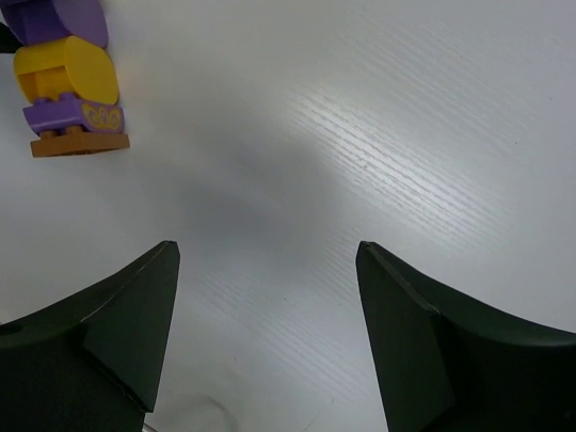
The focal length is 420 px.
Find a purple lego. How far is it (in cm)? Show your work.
Position in the image: (40, 13)
Edge pixels: (2, 10), (103, 13)
Apparent span = √((103 - 2)² + (13 - 10)²) = 101 px
Real span ≈ 6.0 cm
Distance from the camera = focal length × real span / apparent span = 420 × 6.0 / 101 = 25.0 cm
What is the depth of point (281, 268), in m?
0.293
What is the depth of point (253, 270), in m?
0.295
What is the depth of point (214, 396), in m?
0.307
